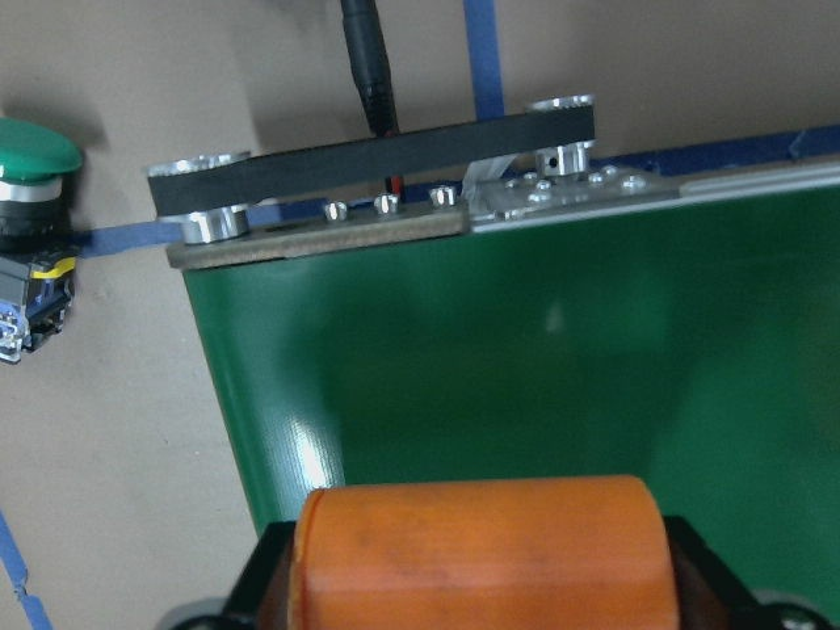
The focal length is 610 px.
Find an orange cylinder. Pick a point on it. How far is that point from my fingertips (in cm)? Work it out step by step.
Where the fingertips would meet: pixel (470, 535), depth ~ 16.0 cm
Orange cylinder: pixel (529, 554), depth ~ 12.7 cm
Ahead = object depth - fingertip depth = 12.7 - 16.0 = -3.3 cm
Right of the fingertips ~ 1.0 cm
Down from the fingertips ~ -0.8 cm
Distance = sqrt(ahead**2 + right**2 + down**2) = sqrt((-3.3)**2 + 1.0**2 + (-0.8)**2) = 3.5 cm
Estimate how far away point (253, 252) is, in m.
0.156
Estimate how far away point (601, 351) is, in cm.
16.6
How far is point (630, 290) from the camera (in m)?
0.160
